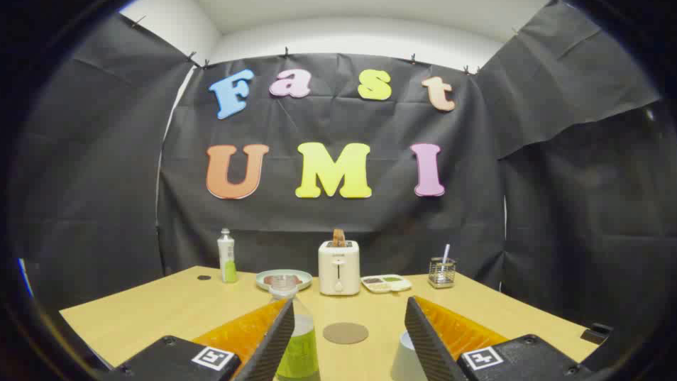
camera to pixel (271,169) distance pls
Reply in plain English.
Maybe 98.9 cm.
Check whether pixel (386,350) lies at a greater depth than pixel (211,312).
no
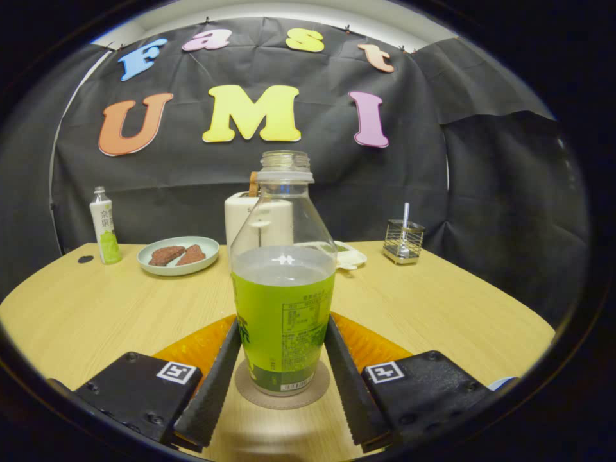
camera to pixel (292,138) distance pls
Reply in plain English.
Maybe 60.4 cm.
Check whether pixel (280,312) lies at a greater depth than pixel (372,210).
no
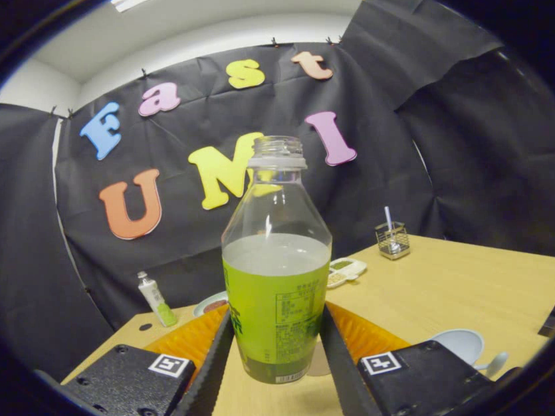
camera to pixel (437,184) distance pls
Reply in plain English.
Maybe 84.0 cm.
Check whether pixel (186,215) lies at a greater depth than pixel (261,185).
yes
